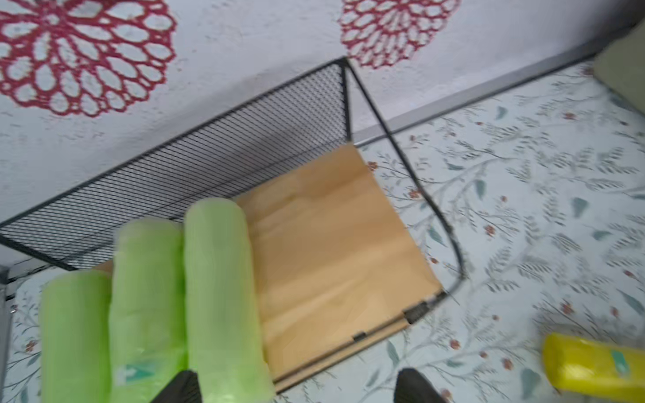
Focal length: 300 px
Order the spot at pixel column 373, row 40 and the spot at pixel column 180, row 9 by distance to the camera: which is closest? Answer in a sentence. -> The spot at pixel column 180, row 9 is closer to the camera.
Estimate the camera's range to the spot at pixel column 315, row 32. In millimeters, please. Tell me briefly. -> Roughly 347 millimetres.
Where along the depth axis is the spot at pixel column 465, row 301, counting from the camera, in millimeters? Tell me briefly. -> 371 millimetres.
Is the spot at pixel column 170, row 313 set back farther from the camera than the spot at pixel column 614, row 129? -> No.
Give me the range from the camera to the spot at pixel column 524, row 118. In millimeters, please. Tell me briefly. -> 476 millimetres from the camera.
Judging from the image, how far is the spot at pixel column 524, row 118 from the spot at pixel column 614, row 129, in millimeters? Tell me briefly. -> About 111 millimetres.
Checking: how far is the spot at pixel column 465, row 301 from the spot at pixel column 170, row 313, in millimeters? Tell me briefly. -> Somewhere around 333 millimetres.
